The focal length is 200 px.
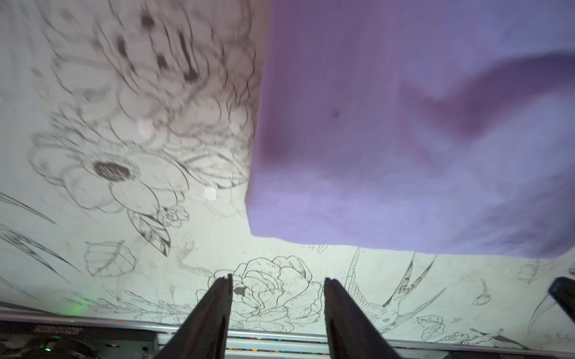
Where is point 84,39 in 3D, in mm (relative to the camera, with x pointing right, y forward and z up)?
(-100, 104, 66)

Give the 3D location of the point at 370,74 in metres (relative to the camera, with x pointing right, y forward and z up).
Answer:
(0.052, 0.114, 0.054)

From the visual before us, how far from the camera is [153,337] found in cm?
23.6

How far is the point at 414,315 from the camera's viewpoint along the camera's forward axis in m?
0.245

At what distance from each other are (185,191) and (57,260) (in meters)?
0.144

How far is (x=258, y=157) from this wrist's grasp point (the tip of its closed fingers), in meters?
0.074

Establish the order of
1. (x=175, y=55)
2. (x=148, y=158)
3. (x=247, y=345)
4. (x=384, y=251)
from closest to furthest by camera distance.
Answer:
1. (x=175, y=55)
2. (x=148, y=158)
3. (x=384, y=251)
4. (x=247, y=345)

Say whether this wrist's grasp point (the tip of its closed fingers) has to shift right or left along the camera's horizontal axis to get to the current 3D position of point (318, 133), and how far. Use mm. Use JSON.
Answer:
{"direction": "right", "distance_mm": 25}

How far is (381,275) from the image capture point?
0.206m

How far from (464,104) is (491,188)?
0.192ft

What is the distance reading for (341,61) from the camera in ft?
0.364

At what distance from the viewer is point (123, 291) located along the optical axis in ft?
0.665

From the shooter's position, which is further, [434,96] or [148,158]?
[148,158]

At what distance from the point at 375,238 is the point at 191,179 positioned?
6.12 inches

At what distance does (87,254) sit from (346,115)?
0.778ft

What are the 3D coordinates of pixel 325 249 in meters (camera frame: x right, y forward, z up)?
(0.042, 0.184, -0.063)

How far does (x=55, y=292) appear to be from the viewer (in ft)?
0.657

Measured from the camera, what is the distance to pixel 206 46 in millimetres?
107

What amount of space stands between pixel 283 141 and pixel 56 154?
149mm

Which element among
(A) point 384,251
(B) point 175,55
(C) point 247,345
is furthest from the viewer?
(C) point 247,345

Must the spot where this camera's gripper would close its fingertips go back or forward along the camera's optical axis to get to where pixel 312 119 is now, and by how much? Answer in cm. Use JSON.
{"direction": "forward", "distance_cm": 2.8}

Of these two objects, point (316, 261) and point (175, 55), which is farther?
point (316, 261)

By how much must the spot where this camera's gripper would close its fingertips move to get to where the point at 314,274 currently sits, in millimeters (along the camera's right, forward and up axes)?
(36, 105, -41)

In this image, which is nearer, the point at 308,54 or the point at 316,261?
the point at 308,54

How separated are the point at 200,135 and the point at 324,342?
0.292 metres

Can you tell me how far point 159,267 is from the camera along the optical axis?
7.37 inches

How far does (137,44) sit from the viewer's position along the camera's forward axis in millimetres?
105
